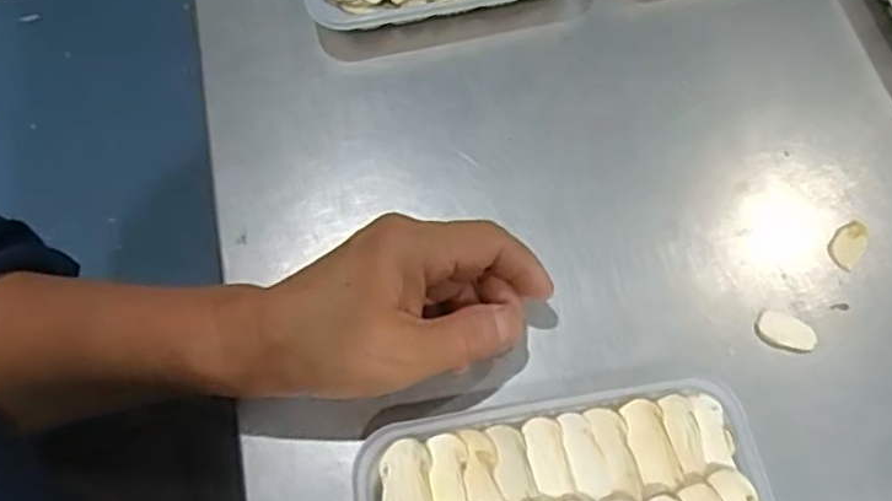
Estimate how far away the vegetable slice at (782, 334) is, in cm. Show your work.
Endpoints: (755, 323), (817, 340)
Physical size ≈ 3.1 cm
Size in the image = √((817 − 755)² + (340 − 323)²) = 64 px
Focal length ≈ 720 px
Distance from the camera = focal length × physical size / size in the image = 720 × 3.1 / 64 = 34.9 cm
